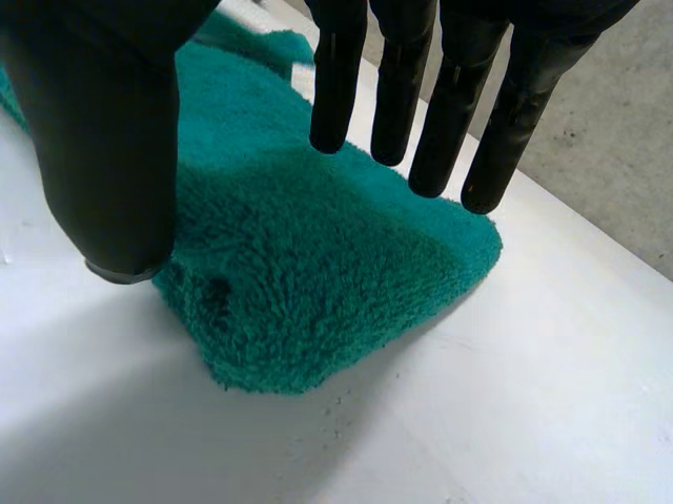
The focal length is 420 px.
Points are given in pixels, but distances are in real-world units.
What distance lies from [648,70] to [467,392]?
53.5 centimetres

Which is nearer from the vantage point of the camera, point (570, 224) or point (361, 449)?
point (361, 449)

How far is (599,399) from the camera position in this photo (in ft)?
0.75

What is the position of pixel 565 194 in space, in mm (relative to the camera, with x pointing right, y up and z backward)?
(330, 77, -584)

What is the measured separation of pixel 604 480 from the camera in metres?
0.18

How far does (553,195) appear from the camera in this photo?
591 millimetres

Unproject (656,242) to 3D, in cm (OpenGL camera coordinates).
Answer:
(42.4, 0.9, -53.7)

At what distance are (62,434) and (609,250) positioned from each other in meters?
0.57

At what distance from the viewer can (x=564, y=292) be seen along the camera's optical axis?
0.32 meters

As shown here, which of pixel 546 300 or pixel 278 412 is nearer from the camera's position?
pixel 278 412

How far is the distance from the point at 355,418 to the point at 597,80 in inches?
22.88

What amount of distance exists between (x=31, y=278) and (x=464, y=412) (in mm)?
167

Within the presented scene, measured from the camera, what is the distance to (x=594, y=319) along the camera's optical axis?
0.31 m

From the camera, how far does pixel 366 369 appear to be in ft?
0.55

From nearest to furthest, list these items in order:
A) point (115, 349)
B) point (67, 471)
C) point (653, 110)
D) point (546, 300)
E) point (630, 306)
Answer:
point (67, 471) → point (115, 349) → point (546, 300) → point (630, 306) → point (653, 110)

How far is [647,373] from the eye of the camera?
28.1cm

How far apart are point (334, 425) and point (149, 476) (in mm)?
59

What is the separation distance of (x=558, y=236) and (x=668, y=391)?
19.1 cm

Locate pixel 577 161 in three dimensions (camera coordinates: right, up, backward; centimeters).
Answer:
(33.7, 12.1, -56.6)

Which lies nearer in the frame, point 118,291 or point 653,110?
point 118,291

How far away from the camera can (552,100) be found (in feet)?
1.86

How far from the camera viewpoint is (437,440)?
156 millimetres

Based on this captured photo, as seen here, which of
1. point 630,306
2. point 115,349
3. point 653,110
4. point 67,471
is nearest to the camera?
point 67,471
